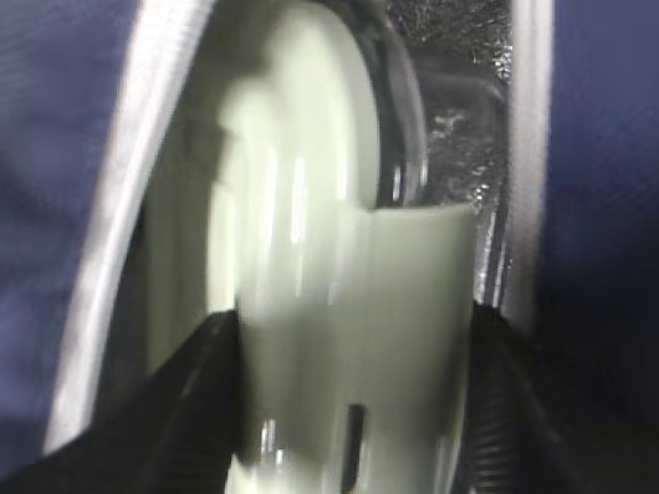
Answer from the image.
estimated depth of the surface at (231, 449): 11.2 cm
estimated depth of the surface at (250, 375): 10.7 cm
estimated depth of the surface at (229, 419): 10.9 cm
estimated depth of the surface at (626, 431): 7.7 cm
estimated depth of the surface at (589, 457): 7.0 cm
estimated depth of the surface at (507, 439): 9.1 cm
